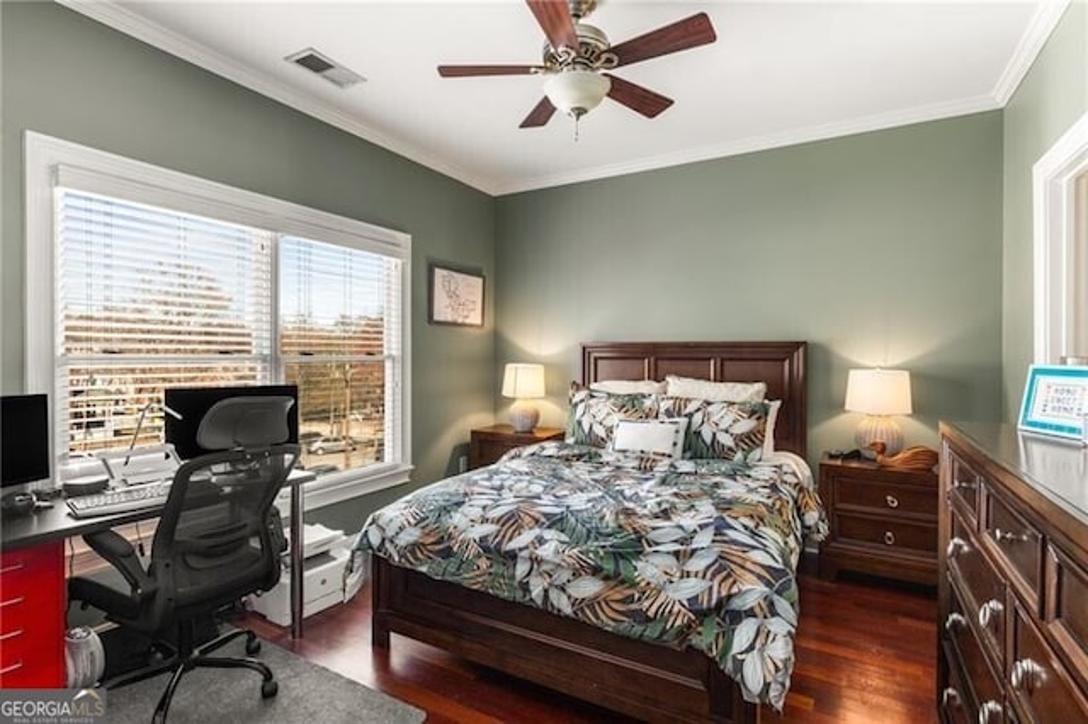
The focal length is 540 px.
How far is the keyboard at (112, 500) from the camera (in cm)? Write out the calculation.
Edges: (68, 510), (168, 492)
Physical size ≈ 38.3 cm
Size in the image = √((168 − 68)² + (510 − 492)²) = 102 px
Depth = focal length × physical size / size in the image = 540 × 38.3 / 102 = 202.8 cm
